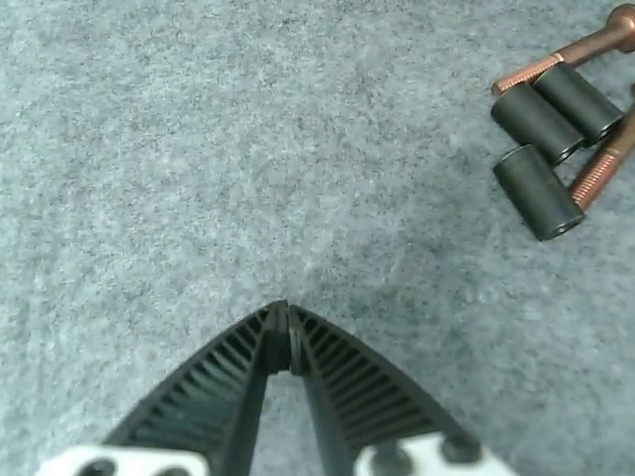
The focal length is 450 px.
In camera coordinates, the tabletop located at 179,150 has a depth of 7.7 inches.
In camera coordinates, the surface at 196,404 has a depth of 3.5 inches.
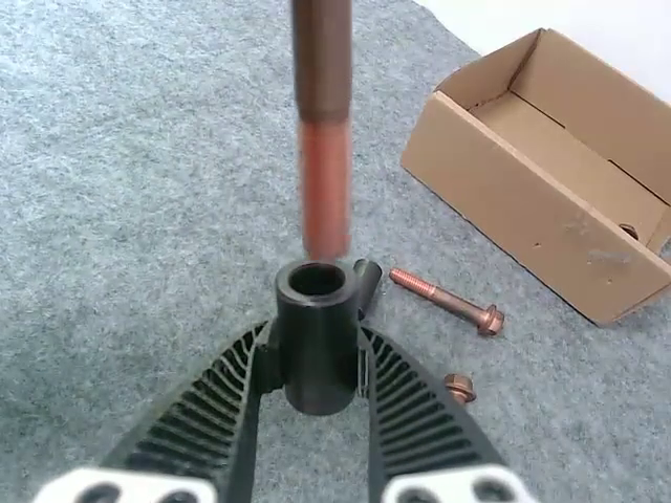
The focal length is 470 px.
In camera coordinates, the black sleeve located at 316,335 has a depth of 4.3 inches.
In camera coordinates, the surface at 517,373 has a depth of 11.4 inches.
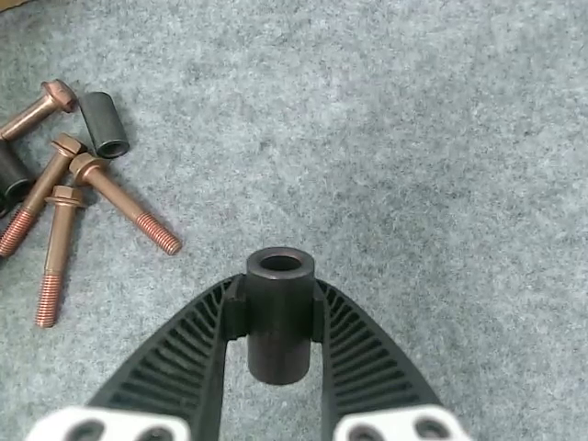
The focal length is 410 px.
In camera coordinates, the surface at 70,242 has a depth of 9.1 inches.
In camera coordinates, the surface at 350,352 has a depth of 3.8 inches.
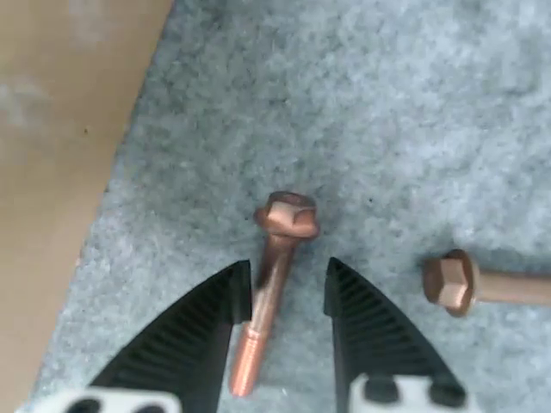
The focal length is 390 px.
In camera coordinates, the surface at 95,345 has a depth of 5.8 inches.
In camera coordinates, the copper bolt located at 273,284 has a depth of 4.8 inches.
